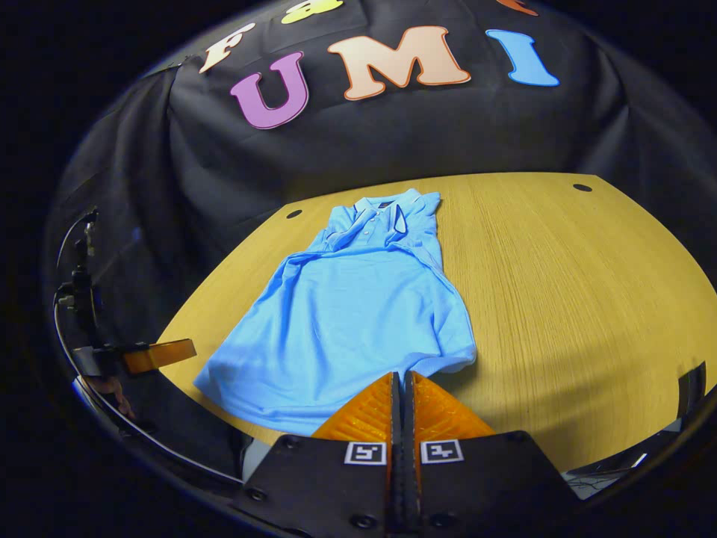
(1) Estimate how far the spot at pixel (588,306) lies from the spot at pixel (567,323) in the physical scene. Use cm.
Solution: 4.2 centimeters
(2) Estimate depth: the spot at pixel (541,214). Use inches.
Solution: 13.0 inches
